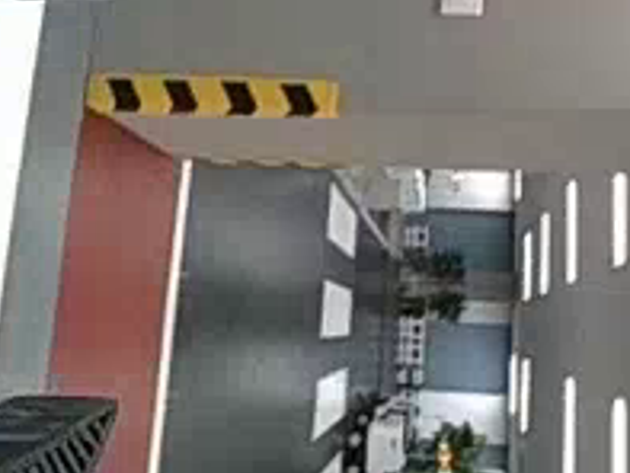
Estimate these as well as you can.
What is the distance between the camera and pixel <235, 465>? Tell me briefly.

Depth: 432 centimetres.

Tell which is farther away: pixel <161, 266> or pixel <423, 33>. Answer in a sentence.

I think pixel <161, 266>.

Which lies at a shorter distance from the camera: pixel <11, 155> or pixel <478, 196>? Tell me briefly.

pixel <11, 155>

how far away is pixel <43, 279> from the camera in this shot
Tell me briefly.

Looks like 214 centimetres.

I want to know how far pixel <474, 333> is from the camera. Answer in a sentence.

Pixel <474, 333> sits about 1358 centimetres away.

